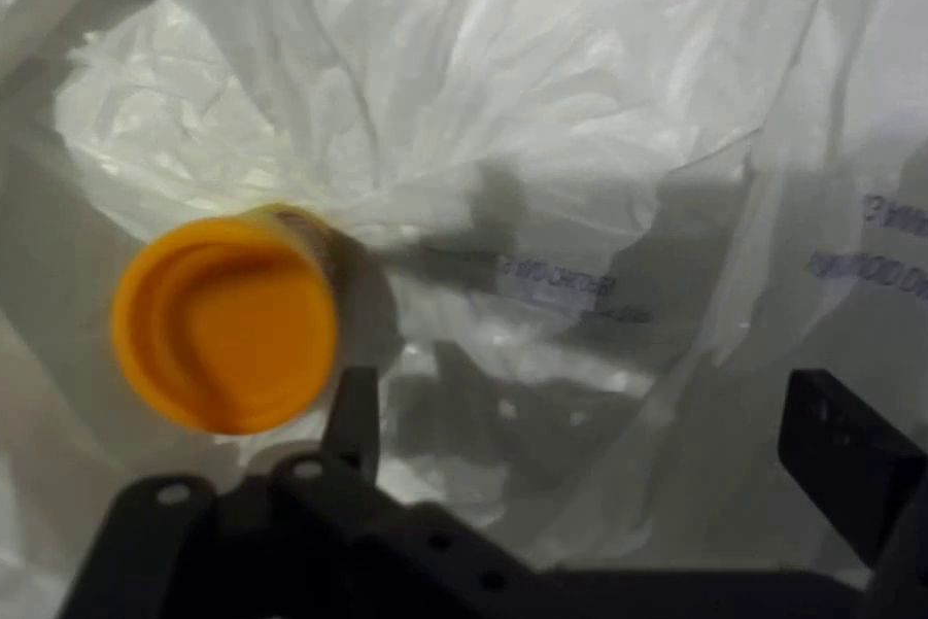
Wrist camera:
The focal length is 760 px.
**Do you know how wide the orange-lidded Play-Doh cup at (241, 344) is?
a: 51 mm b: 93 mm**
a

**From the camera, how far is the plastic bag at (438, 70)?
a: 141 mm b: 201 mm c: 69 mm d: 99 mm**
b

